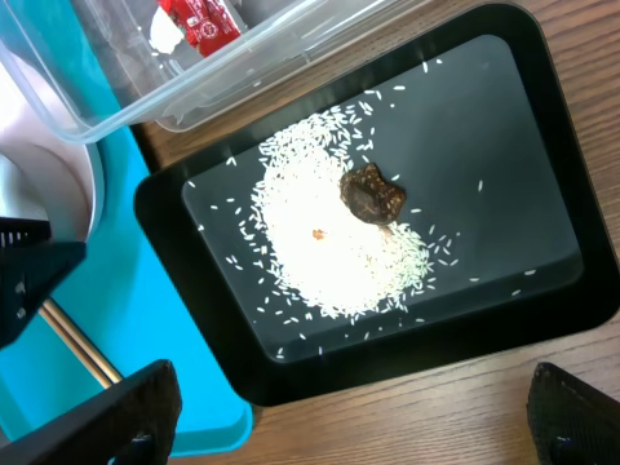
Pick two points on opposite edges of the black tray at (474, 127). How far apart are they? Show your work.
Physical span: about 19.3 cm
Edge pixels: (326, 85), (420, 368)
Apparent span = sqrt((420 - 326)^2 + (368 - 85)^2) = 298 px
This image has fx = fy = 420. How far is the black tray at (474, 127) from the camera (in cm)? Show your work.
Distance = focal length * physical span / apparent span = 420 * 19.3 / 298 = 27.2 cm
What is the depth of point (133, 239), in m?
0.34
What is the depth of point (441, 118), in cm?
25.8
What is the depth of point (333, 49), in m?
0.26
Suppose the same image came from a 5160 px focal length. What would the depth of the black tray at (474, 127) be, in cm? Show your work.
Distance = focal length * physical span / apparent span = 5160 * 19.3 / 298 = 334.2 cm
